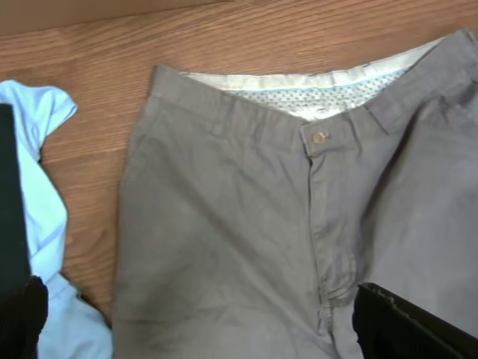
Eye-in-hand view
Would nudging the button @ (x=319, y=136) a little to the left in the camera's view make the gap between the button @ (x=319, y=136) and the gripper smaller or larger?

Smaller.

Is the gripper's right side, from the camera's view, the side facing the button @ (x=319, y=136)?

Yes.

